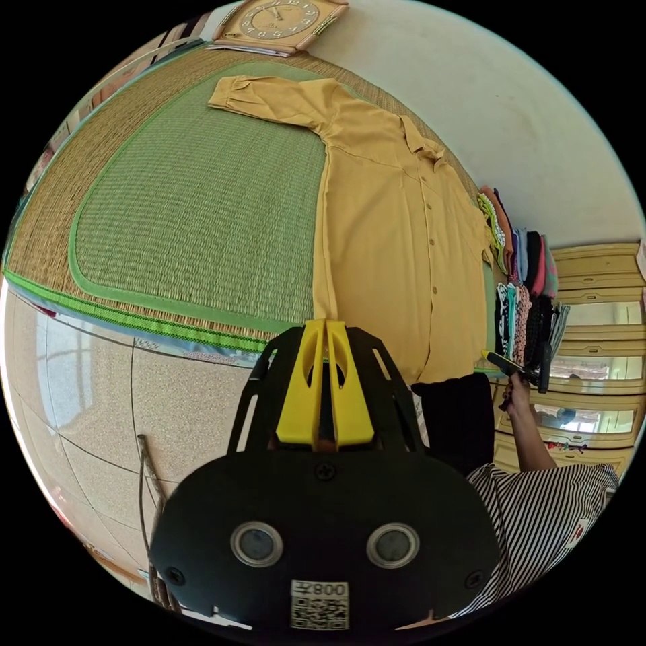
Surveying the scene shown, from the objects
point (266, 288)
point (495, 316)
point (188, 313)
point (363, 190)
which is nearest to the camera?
point (188, 313)

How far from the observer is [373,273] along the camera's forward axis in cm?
33.6

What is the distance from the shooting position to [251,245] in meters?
0.243

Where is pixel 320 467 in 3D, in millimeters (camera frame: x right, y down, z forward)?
(-2, 42, 49)

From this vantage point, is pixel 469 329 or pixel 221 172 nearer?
pixel 221 172

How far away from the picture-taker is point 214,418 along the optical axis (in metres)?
0.829

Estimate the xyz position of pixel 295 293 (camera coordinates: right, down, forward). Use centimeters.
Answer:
(-4.4, -5.3, 27.2)

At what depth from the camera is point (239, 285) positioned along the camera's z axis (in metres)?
0.237

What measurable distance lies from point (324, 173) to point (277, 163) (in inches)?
3.61

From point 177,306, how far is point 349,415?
0.244 metres

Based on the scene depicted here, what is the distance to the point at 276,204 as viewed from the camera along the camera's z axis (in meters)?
0.257

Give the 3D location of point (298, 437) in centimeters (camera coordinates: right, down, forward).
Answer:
(-1.0, 3.8, 6.1)

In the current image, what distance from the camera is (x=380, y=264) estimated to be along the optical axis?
0.345 metres

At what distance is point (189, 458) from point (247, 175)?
1247mm

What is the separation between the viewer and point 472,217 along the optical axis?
57.8 centimetres

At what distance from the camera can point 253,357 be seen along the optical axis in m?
0.286

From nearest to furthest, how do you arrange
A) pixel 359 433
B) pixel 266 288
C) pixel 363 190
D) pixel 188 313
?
pixel 359 433 → pixel 188 313 → pixel 266 288 → pixel 363 190

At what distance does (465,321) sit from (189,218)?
0.728 metres

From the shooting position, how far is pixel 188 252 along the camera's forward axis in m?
0.200

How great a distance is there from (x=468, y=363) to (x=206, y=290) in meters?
0.717

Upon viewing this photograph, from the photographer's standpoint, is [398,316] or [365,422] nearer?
[365,422]

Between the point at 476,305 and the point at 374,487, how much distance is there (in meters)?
0.767

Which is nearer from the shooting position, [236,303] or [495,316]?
[236,303]
